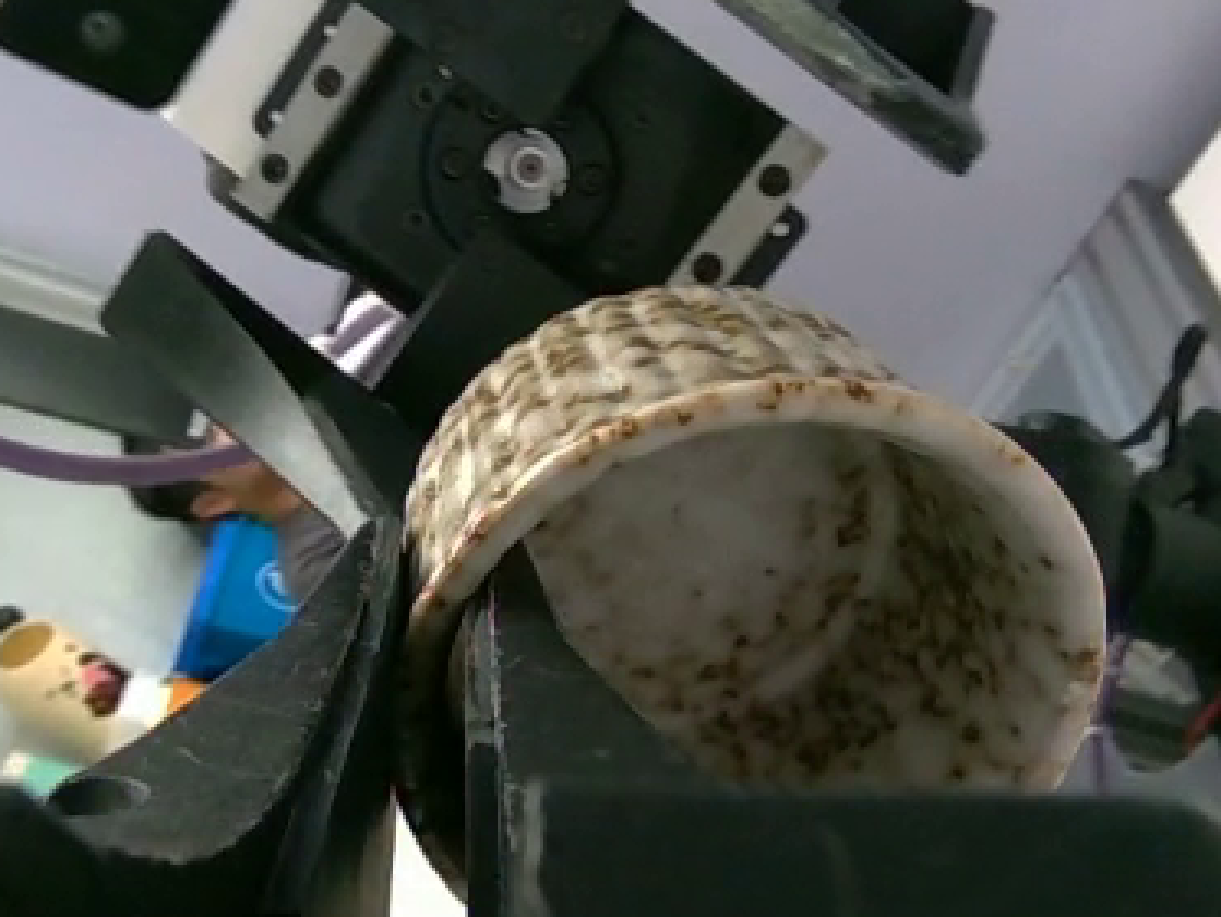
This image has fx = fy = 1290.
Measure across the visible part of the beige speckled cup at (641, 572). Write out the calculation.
True size ≈ 6.5 cm
Edge pixels: (412, 609), (1065, 504)
Size in the image = √((1065 − 412)² + (609 − 504)²) = 661 px
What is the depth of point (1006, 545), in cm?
13.7
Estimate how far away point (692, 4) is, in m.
0.738
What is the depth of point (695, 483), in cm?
15.7
